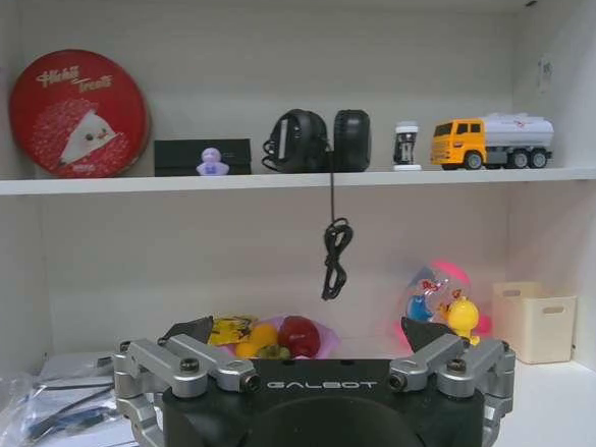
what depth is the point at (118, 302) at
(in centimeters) Approx. 76.5 centimeters.
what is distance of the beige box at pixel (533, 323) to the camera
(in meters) Approx. 0.692 meters.
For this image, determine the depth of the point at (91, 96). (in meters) Approx. 0.656 meters.
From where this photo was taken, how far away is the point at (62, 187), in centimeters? Approx. 51.2 centimeters.
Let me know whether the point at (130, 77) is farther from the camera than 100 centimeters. No.
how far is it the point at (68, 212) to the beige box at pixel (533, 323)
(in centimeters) Approx. 86.3 centimeters.
